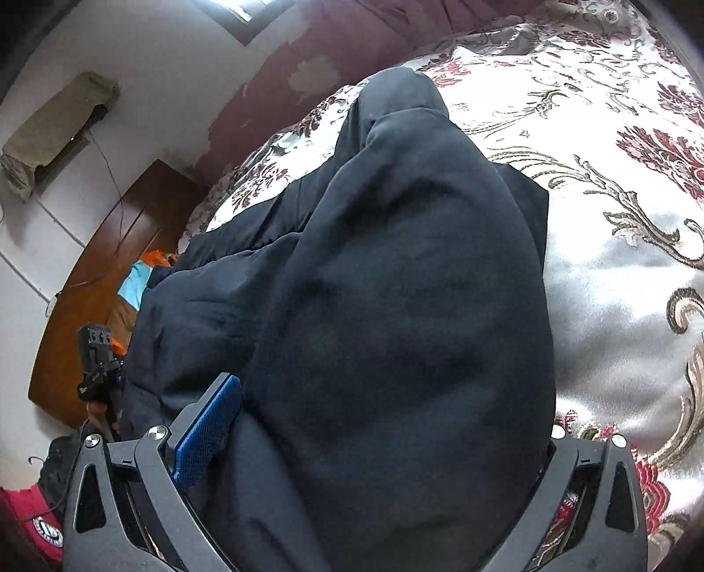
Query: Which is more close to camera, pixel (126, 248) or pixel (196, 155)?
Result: Pixel (126, 248), I think.
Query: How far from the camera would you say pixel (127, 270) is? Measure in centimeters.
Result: Maybe 94.5 cm.
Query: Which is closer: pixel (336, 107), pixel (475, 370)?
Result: I'd say pixel (475, 370).
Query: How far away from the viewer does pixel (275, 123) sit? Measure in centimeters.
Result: Pixel (275, 123) sits about 101.0 cm away.
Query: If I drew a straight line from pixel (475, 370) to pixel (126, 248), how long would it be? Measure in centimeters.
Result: Close to 147.8 cm.
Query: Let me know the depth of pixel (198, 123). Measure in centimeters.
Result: 102.2 cm from the camera.
